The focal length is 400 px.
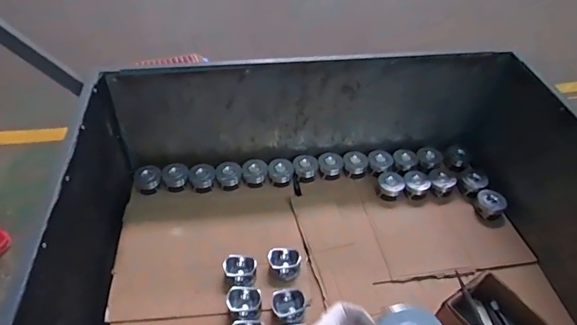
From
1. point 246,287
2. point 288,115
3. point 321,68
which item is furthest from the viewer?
point 288,115

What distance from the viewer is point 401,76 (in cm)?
105.7

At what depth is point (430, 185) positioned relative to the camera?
1.118m

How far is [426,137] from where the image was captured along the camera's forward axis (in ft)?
3.939

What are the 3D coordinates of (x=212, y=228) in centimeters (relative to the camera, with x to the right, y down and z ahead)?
(-19.6, 17.1, 102.9)

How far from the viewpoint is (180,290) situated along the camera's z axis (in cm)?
90.2

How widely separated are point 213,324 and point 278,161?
19.17 inches

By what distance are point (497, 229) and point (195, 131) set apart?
32.88 inches

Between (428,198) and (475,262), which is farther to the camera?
(428,198)

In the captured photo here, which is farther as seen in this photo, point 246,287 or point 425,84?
point 425,84

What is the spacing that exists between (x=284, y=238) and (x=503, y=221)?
1.882 feet

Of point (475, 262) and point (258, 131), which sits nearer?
point (475, 262)

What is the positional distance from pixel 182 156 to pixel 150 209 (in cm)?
18.0

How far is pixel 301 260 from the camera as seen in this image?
3.219ft

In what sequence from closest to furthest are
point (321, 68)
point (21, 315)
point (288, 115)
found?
point (21, 315) → point (321, 68) → point (288, 115)

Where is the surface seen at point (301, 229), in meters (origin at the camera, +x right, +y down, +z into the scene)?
(0.034, 0.176, 1.053)

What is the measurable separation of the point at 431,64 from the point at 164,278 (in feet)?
2.737

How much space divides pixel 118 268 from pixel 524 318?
898 mm

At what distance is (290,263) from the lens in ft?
3.119

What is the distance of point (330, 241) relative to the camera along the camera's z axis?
102.7 centimetres

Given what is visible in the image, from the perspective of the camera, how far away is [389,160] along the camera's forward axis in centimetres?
118.5

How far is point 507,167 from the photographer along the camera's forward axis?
1074 mm

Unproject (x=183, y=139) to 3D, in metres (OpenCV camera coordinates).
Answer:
(-0.297, -0.064, 1.131)
